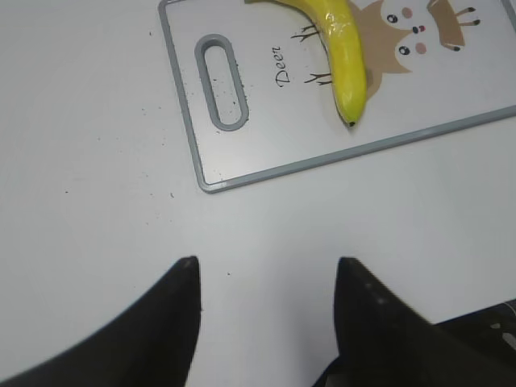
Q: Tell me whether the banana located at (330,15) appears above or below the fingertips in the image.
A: Above
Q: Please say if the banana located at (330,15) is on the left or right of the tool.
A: Right
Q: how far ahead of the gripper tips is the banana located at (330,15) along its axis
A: 31.6 centimetres
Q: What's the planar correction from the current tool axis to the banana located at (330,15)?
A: 6.5 centimetres right and 8.5 centimetres up
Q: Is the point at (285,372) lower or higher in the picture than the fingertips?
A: Lower
